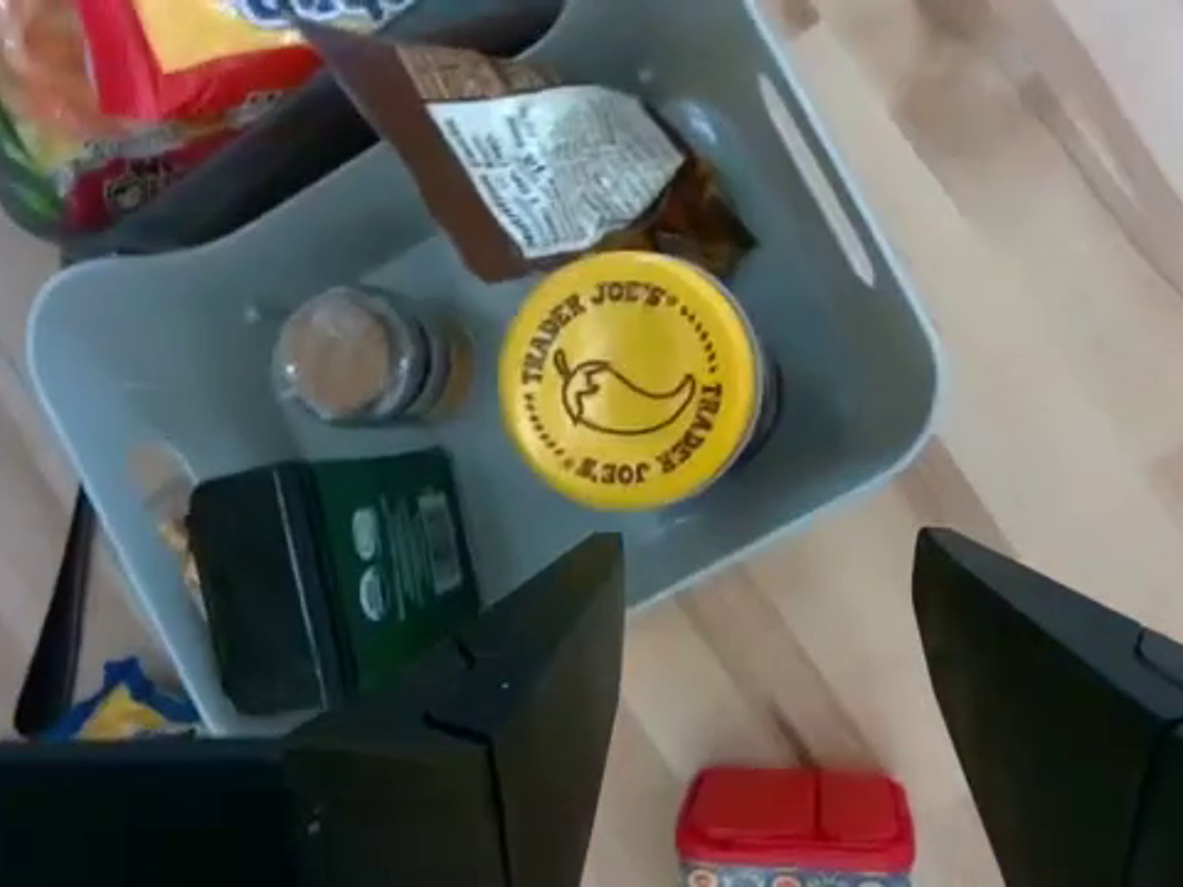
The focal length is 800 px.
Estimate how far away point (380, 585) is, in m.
0.20
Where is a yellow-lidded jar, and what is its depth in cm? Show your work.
Position in the image: (629, 370)
Edge pixels: (499, 380), (765, 380)
Size in pixels = 765 - 499 = 266 px
Physical size: about 5.0 cm
Distance = focal length * physical size / size in pixels = 800 * 5.0 / 266 = 15.0 cm
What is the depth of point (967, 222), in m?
0.25
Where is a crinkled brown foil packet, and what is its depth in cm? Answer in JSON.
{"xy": [400, 77], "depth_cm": 16.4}
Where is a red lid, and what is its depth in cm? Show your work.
Position in the image: (767, 816)
Edge pixels: (684, 812), (910, 825)
Size in pixels = sqrt((910 - 684)^2 + (825 - 812)^2) = 226 px
Physical size: about 6.2 cm
Distance = focal length * physical size / size in pixels = 800 * 6.2 / 226 = 21.9 cm
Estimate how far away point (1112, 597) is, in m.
0.24
